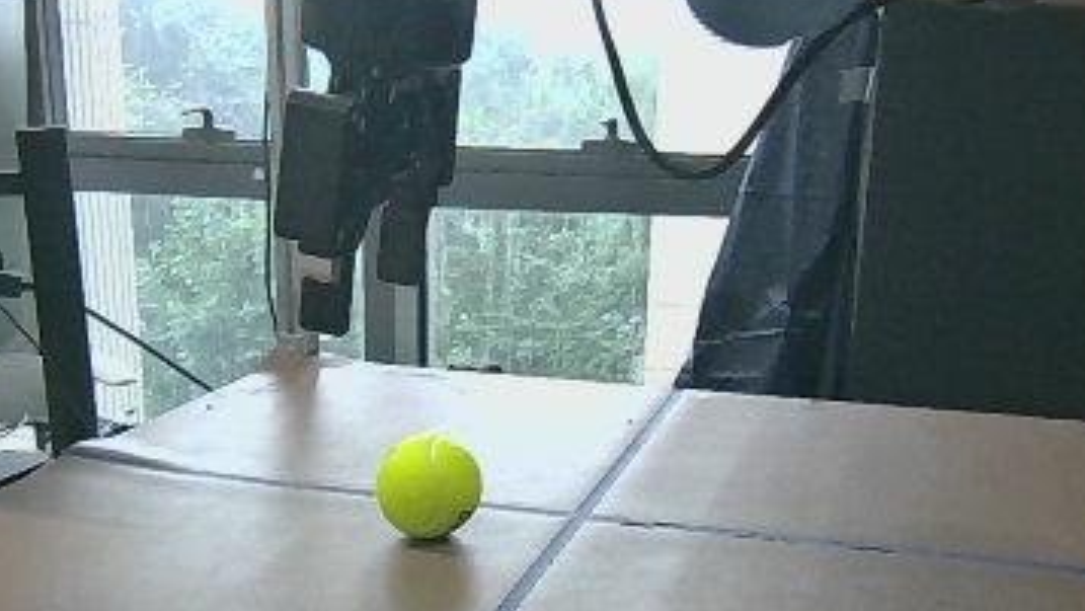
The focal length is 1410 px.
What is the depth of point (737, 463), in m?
1.090
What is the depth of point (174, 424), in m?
1.193
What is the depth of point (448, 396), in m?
1.285
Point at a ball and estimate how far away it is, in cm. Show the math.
Position in the image: (427, 478)
Edges: (391, 522), (466, 446)
Size in the image = √((466 - 391)² + (522 - 446)²) = 107 px
Real size ≈ 6.7 cm
Depth = focal length × real size / size in the image = 1410 × 6.7 / 107 = 88.3 cm
